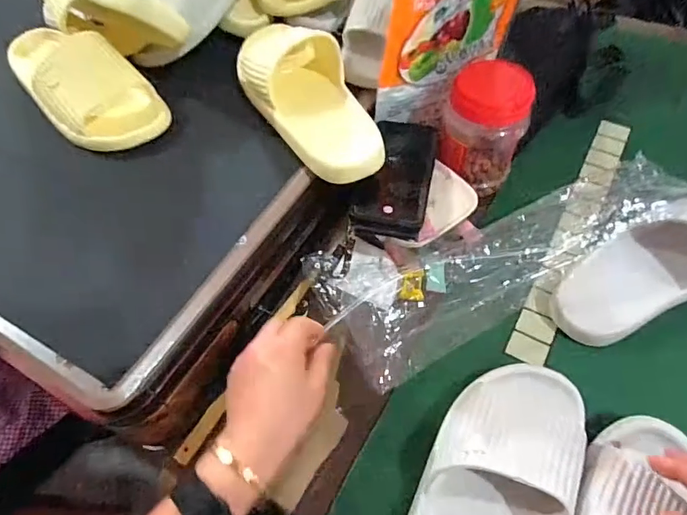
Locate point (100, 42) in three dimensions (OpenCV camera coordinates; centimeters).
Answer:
(-25.9, -22.6, 49.3)

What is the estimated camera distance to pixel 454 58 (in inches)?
20.70

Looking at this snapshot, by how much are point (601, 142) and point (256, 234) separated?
1.655 ft

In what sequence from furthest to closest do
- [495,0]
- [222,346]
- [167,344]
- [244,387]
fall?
[495,0], [222,346], [167,344], [244,387]

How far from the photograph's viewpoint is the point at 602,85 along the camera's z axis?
2.242ft

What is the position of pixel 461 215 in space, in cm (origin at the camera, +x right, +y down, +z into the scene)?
(12.7, -4.4, 49.4)

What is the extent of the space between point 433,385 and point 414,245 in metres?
0.146

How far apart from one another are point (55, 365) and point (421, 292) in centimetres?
35.8

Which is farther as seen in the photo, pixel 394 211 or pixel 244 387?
pixel 394 211

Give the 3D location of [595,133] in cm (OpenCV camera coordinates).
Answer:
(34.7, -16.9, 64.6)

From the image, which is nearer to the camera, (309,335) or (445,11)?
(309,335)

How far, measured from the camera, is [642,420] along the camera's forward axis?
15.46 inches

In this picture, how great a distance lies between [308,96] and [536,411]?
0.384 meters

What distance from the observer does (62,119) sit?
490 mm

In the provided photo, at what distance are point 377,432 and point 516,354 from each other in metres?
0.169

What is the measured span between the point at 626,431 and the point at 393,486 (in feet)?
0.696

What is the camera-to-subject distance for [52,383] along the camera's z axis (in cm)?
36.9

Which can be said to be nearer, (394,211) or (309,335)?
(309,335)

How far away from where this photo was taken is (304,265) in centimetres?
49.1

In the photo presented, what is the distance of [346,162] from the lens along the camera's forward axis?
0.470 m

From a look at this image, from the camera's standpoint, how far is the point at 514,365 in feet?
1.470

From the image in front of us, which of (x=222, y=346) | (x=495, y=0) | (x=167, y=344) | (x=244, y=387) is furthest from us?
(x=495, y=0)

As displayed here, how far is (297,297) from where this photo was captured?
1.679ft
